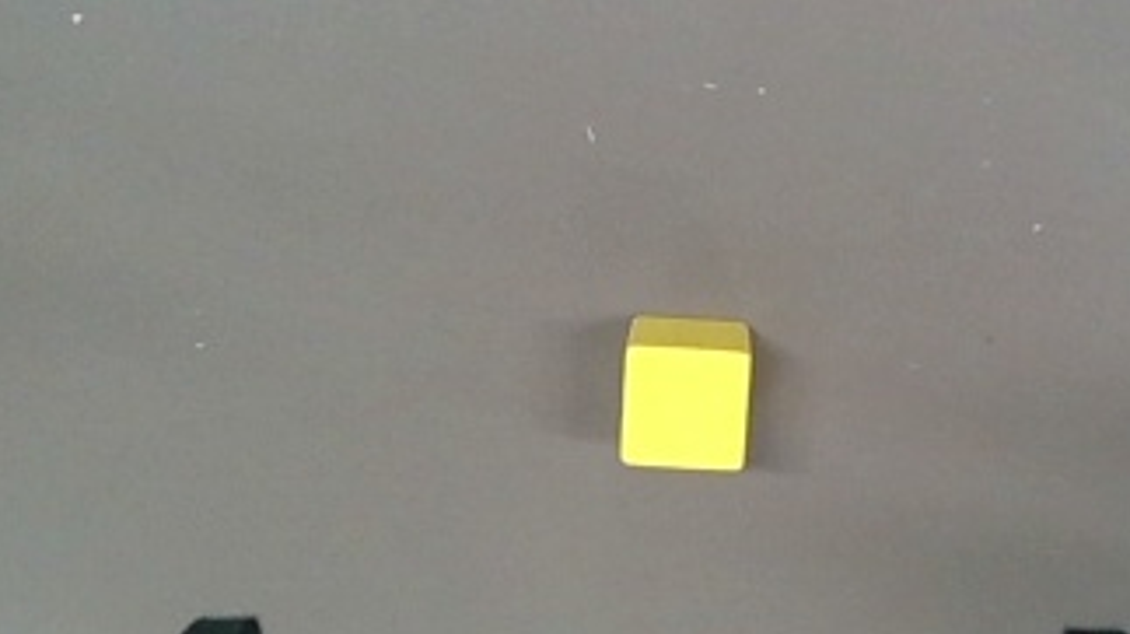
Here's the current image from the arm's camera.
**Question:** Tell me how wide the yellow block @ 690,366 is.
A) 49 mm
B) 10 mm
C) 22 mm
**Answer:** A) 49 mm

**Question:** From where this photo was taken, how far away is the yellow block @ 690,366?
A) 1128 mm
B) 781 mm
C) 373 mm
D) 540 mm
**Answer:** D) 540 mm

